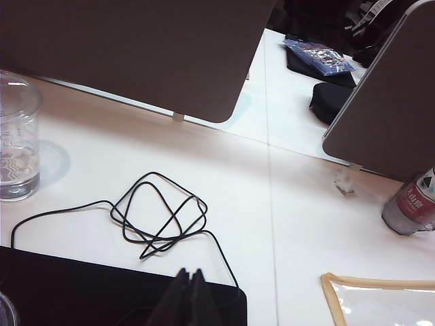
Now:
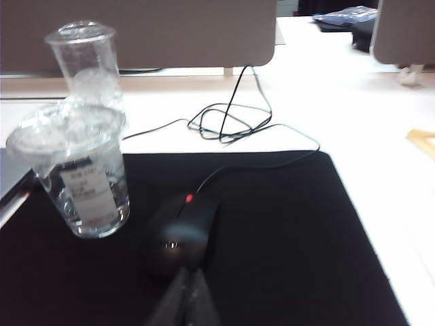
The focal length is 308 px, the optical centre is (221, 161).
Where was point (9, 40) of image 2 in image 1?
out of view
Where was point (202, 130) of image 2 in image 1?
[126, 224]
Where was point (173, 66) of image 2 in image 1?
[117, 94]
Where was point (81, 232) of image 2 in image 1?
out of view
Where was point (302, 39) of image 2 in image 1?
[266, 74]
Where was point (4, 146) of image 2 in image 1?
out of view
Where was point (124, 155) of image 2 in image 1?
[23, 257]
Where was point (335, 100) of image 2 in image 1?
[272, 197]
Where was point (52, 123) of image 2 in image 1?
out of view
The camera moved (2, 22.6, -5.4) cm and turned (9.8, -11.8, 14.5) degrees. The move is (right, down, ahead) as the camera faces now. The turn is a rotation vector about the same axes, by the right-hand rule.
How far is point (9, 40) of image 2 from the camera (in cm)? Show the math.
In image 1: out of view, so can't triangulate
Depth by eye ≈ 69.1 cm
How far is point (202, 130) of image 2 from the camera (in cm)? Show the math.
In image 1: (126, 224)
Lens distortion: small
Corrected for the turn = (126, 224) rotated by (-9.8, 11.8, -14.5) degrees = (214, 292)
Shift in y = 292 − 130 = 162 px
Pixels from centre = 292 − 161 = 131 px
Depth = (focal length × move down − pixels from centre × move ahead) / shift = (308 × 22.6 − 131 × (-5.4)) / 162 = (6960.8 − (-707.4)) / 162 = 7668.2 / 162 = 47.3 cm
